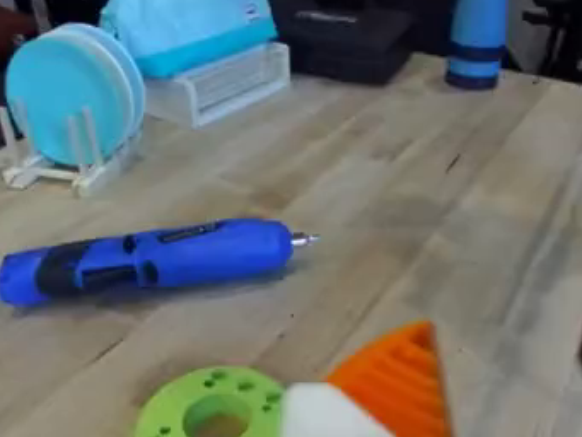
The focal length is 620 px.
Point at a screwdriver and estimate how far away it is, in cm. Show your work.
Location: (149, 262)
Endpoints: (151, 231), (160, 289)
Apparent size = √((160 − 151)² + (289 − 231)²) = 59 px
Physical size ≈ 4.2 cm
Depth = focal length × physical size ÷ apparent size = 620 × 4.2 ÷ 59 = 44.1 cm
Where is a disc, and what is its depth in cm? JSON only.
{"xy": [212, 434], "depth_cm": 35.8}
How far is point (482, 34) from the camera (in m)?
0.801
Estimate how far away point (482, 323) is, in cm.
45.4
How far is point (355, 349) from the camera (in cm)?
42.6
